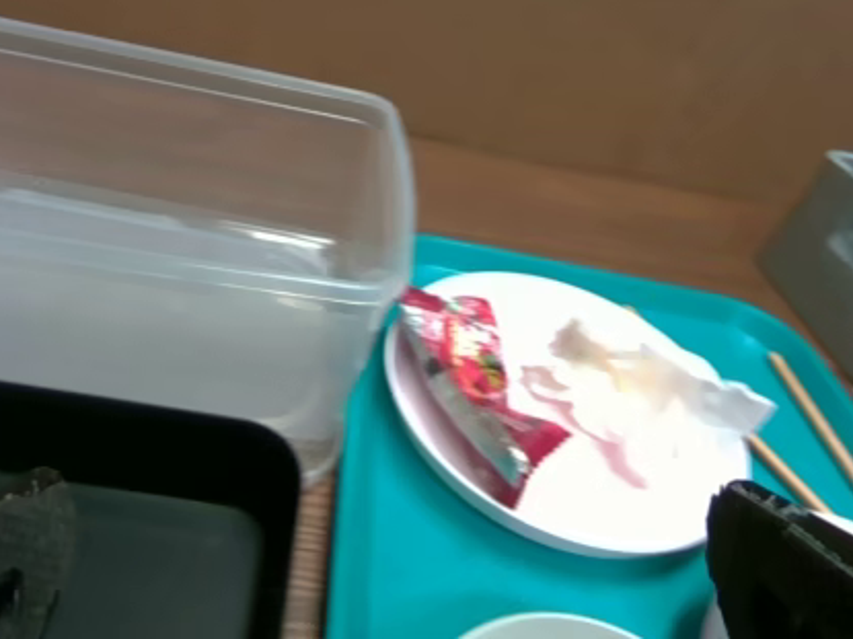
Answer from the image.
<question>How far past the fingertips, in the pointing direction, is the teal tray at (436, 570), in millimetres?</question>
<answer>114</answer>
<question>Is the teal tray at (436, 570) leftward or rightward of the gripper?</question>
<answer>right</answer>
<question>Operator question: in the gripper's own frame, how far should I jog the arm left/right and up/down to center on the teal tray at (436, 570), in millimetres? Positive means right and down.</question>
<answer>17, 150</answer>
